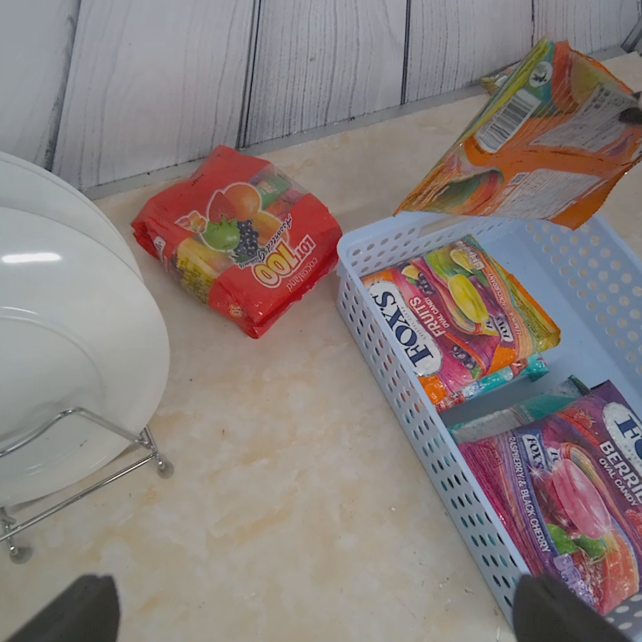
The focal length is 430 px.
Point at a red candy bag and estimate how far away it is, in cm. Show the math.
Position in the image: (239, 233)
Endpoints: (187, 179), (302, 296)
Span in the image = sqrt((302 - 187)^2 + (296 - 179)^2) = 164 px
Actual span: about 15.1 cm
Depth = focal length * actual span / span in the image = 430 * 15.1 / 164 = 39.6 cm
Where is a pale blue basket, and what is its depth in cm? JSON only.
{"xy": [634, 341], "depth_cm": 40.2}
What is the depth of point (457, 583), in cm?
34.0
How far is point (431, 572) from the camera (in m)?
0.341
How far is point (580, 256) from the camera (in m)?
0.417
